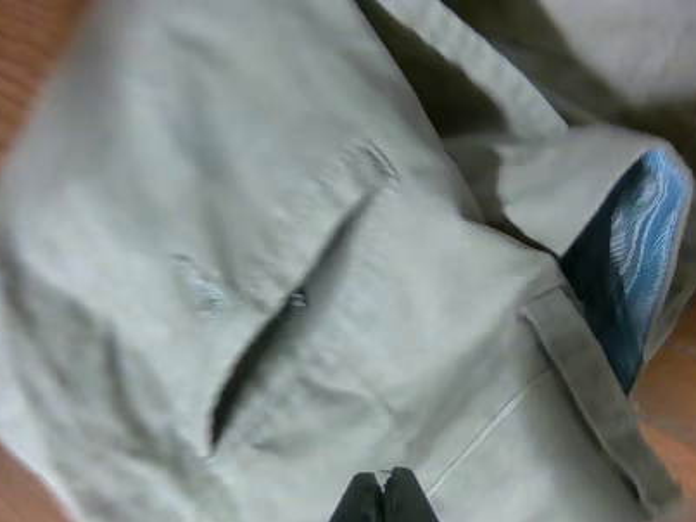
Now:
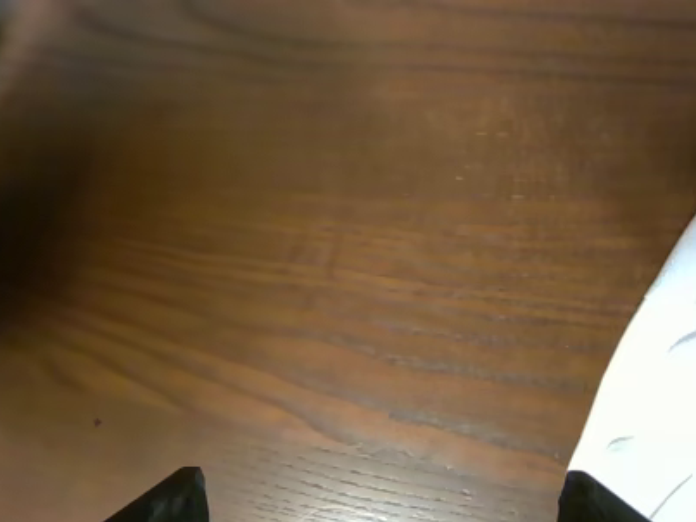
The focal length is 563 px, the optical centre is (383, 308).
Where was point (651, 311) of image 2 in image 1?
out of view
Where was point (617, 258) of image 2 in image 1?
out of view
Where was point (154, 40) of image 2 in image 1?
out of view
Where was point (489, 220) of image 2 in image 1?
out of view
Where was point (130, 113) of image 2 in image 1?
out of view
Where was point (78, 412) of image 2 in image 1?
hidden
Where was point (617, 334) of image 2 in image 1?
out of view
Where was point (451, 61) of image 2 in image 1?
out of view
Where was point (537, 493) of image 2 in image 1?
out of view
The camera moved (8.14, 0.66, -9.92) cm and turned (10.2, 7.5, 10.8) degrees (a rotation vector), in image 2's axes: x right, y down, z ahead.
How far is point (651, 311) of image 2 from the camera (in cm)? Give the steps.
Match in image 1: out of view, so can't triangulate
Estimated depth ≈ 22.8 cm
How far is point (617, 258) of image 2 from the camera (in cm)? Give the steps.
Match in image 1: out of view, so can't triangulate
Estimated depth ≈ 24.9 cm
